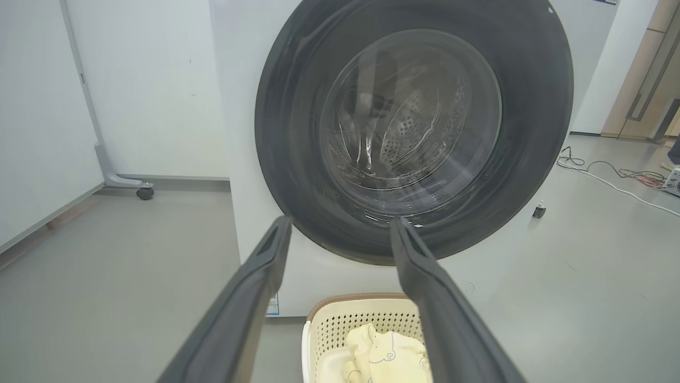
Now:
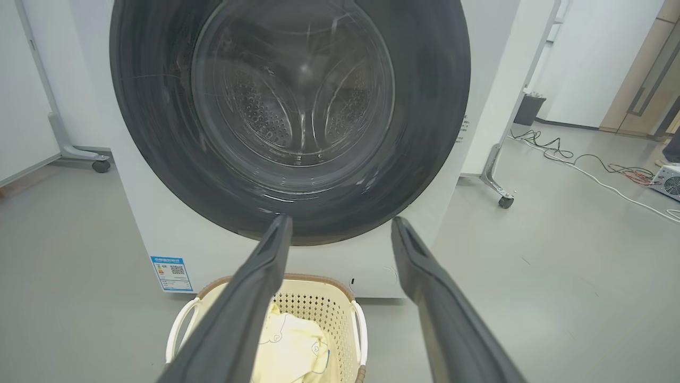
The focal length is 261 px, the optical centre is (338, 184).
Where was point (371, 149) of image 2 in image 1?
[466, 173]
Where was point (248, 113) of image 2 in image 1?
[356, 144]
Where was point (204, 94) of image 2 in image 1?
[326, 130]
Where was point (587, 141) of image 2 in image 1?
[592, 148]
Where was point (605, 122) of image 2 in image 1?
[606, 128]
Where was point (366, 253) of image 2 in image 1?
[451, 269]
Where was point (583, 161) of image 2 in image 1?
[595, 168]
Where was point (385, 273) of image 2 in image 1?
[465, 287]
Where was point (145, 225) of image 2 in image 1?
[249, 253]
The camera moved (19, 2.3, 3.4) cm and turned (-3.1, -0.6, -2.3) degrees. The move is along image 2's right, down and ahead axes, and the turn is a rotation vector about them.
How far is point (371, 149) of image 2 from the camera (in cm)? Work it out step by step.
Match in image 1: (466, 173)
Lens distortion: small
Without the rotation = (466, 173) rotated by (3.1, 0.6, 2.3) degrees = (470, 164)
Parallax in x = 470 - 371 = 99 px
Pixels from centre = 470 - 338 = 132 px
Depth = (focal length * move right - pixels from centre * move ahead) / parallax = (261 * 19 - 132 * 3.4) / 99 = (4959 - 448.8) / 99 = 4510.2 / 99 = 45.6 cm
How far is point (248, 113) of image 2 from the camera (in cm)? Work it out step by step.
Match in image 1: (356, 144)
Lens distortion: small
Without the rotation = (356, 144) rotated by (3.1, 0.6, 2.3) degrees = (361, 130)
Parallax in x = 361 - 248 = 113 px
Pixels from centre = 361 - 338 = 23 px
Depth = (focal length * move right - pixels from centre * move ahead) / parallax = (261 * 19 - 23 * 3.4) / 113 = (4959 - 78.2) / 113 = 4880.8 / 113 = 43.2 cm
